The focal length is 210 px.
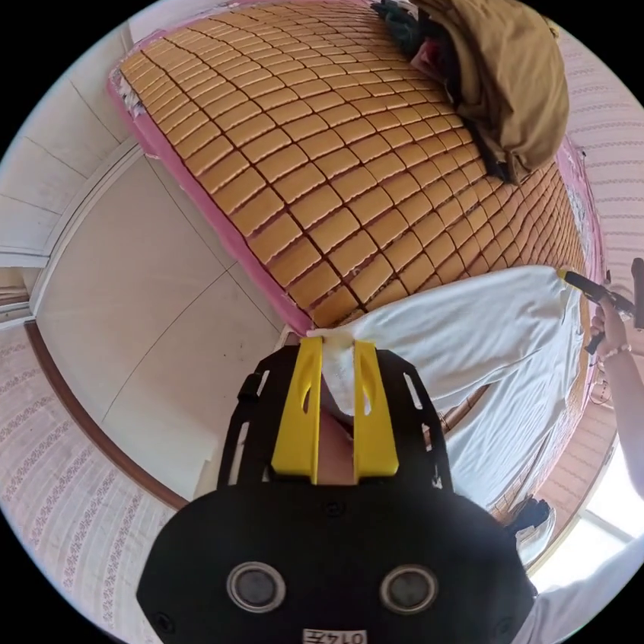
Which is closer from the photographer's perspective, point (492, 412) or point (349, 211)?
point (349, 211)

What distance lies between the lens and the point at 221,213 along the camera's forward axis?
157 millimetres

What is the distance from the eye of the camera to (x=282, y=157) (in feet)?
0.507

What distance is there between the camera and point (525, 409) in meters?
0.292

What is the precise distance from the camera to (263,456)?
0.060m

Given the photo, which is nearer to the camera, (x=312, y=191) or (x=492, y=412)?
(x=312, y=191)

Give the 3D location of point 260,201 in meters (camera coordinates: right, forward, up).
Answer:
(-0.052, 0.159, 0.099)

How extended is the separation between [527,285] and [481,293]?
124mm

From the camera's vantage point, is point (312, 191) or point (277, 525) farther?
point (312, 191)

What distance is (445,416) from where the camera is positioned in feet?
0.734

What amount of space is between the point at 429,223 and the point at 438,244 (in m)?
0.024

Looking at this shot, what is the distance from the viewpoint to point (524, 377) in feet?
0.884

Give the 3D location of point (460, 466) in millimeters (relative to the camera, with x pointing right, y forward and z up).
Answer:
(225, 254, -235)

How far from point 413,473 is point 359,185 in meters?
0.211

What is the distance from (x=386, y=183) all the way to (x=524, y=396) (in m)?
0.439

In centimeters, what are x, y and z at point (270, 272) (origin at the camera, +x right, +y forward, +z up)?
(-4.2, 17.2, 4.0)

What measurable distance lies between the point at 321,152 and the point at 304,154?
0.67 inches

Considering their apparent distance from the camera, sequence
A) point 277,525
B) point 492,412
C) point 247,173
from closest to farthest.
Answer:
point 277,525
point 247,173
point 492,412

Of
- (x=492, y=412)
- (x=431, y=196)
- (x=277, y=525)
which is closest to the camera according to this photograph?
(x=277, y=525)

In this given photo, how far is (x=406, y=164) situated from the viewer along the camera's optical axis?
0.589ft

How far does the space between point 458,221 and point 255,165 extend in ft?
0.715

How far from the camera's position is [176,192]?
611 millimetres

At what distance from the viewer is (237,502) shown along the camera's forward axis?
0.140 feet
